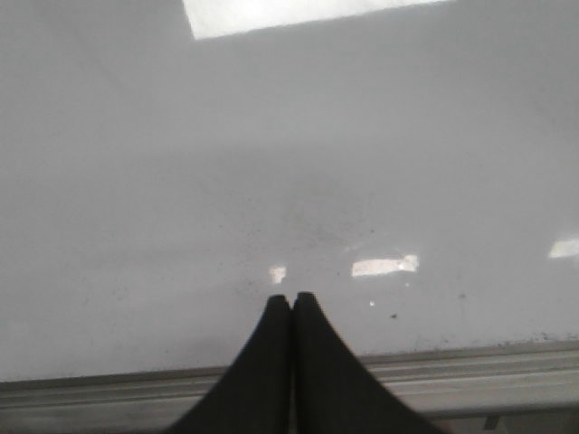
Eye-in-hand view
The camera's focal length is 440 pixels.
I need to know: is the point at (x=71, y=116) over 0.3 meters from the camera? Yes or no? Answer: No.
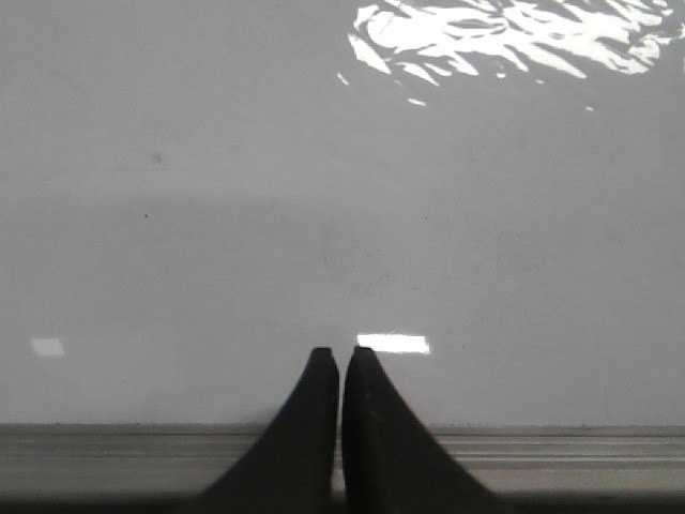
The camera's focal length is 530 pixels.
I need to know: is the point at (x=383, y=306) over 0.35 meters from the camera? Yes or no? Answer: No.
